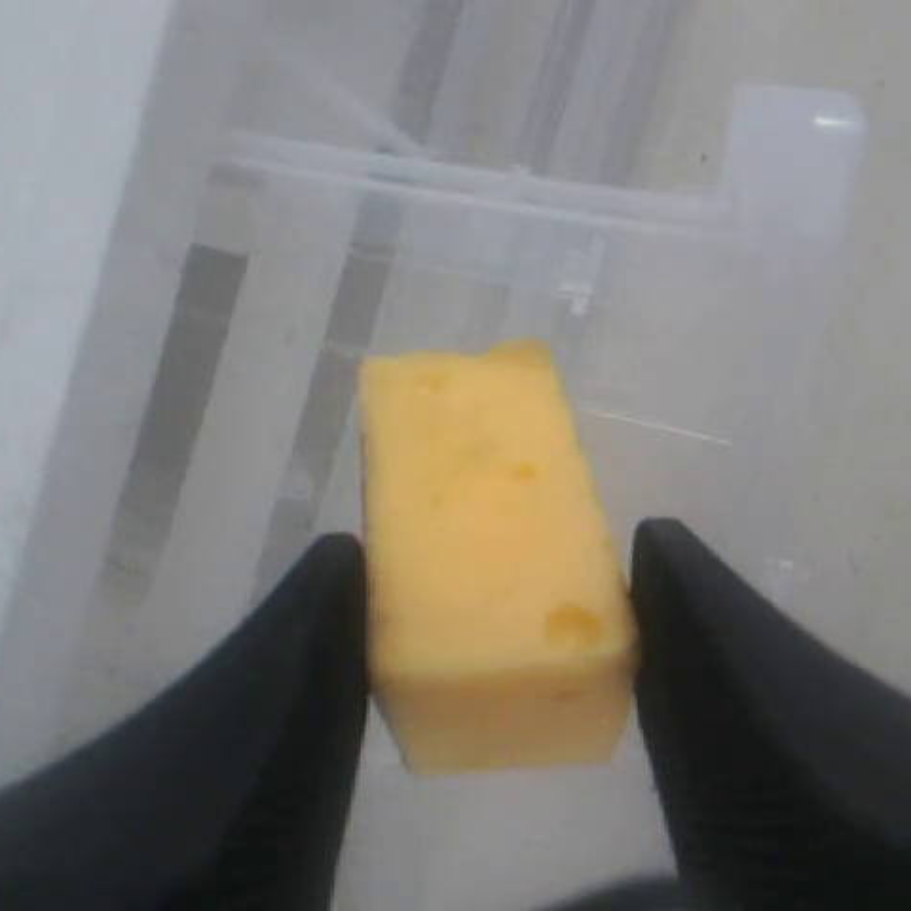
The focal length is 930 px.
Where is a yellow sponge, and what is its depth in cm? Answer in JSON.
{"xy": [484, 549], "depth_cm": 12.4}
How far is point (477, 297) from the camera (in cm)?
30.1
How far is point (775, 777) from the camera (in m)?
0.067
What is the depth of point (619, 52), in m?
0.362
